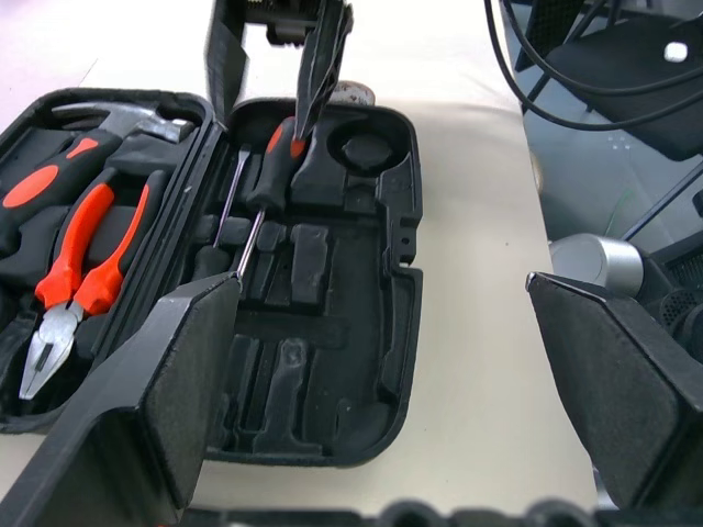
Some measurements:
From the camera, how far is the point at [517, 237]? [mm]
=> 284
What's the distance from my viewpoint to the point at [136, 104]? [mm]
=> 323
At what distance from the camera does the point at [604, 423] appear? [mm]
=> 74
What distance is the point at [523, 149] from the camera at? [mm]
=> 335
The point at [491, 481] closer than 500 millimeters to the lens?
=> Yes.
The point at [38, 214] and the point at [149, 126]: which one is nearer to the camera?
=> point at [38, 214]
